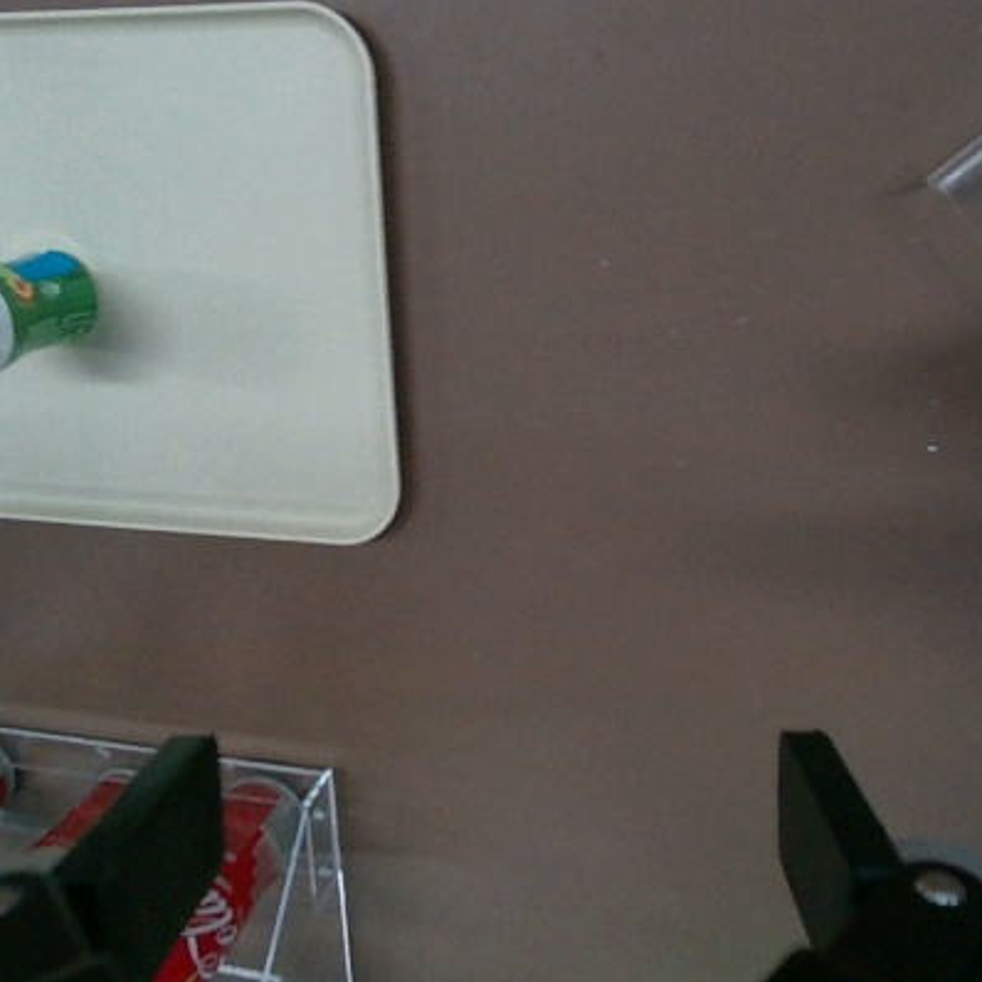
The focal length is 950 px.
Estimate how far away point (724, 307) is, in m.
0.44
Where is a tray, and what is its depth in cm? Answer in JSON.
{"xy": [233, 166], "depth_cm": 46.2}
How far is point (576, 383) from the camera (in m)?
0.47
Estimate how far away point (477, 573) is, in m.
0.51
